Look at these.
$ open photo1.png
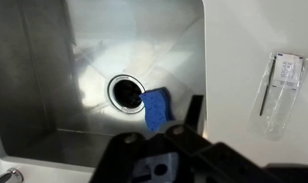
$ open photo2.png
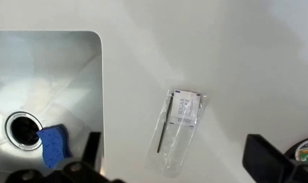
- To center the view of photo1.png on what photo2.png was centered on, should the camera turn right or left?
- right
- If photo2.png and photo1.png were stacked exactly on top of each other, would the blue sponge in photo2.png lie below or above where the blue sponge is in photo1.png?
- below
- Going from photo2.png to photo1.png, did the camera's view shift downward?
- yes
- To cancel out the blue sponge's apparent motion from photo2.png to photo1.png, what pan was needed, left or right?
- right
